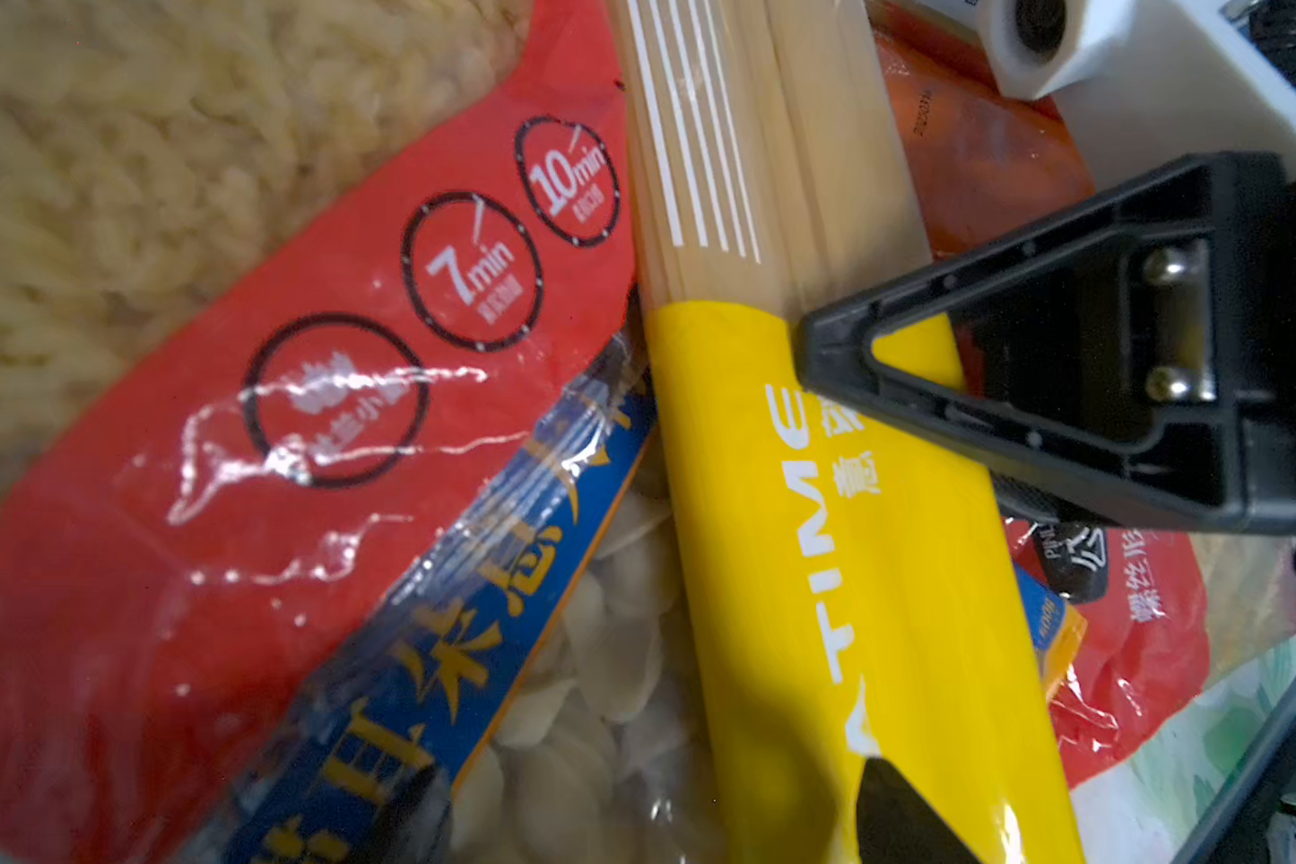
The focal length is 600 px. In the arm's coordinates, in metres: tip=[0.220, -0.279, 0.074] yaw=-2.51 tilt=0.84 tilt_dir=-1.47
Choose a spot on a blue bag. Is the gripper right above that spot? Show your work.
Blue bag: at (556, 688)
Where the gripper would land: (586, 760)
Error right in the image ≈ -0.008 m
Error up in the image ≈ 0.012 m
Image right, in the arm's axes = (cos(yaw), sin(yaw)) = (cos(-2.51), sin(-2.51)) = (-0.807, -0.590)
Image up, in the arm's axes = (-sin(yaw), cos(yaw)) = (0.590, -0.807)
Move = error right × image right + error up × image up = -0.008 × (-0.807, -0.590) + 0.012 × (0.590, -0.807) = (0.014, -0.005) m
Goal = tip + move = (0.220, -0.279) + (0.014, -0.005) = (0.234, -0.284) m
Length of the move = √(0.014² + (-0.005)²) = 0.015 m
Lined up (within 0.02 m)? 0.015 < 0.02, so yes
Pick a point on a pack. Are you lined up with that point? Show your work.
Pack: at (837, 503)
Where the gripper would land: (586, 760)
Error right in the image ≈ 0.036 m
Error up in the image ≈ 0.043 m
Image right, in the arm's axes = (cos(yaw), sin(yaw)) = (cos(-2.51), sin(-2.51)) = (-0.807, -0.590)
Image up, in the arm's axes = (-sin(yaw), cos(yaw)) = (0.590, -0.807)
Move = error right × image right + error up × image up = 0.036 × (-0.807, -0.590) + 0.043 × (0.590, -0.807) = (-0.004, -0.056) m
Goal = tip + move = (0.220, -0.279) + (-0.004, -0.056) = (0.216, -0.335) m
Length of the move = √((-0.004)² + (-0.056)²) = 0.056 m
Lined up (within 0.02 m)? 0.056 ≥ 0.02, so no
